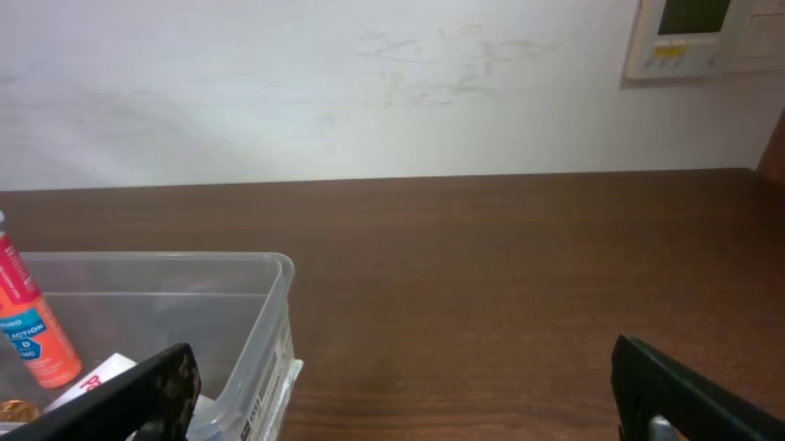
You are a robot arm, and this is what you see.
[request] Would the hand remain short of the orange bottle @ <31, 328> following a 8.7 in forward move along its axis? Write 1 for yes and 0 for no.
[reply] 0
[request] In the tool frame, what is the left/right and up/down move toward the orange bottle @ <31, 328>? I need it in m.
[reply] 0.252 m left / 0.114 m down
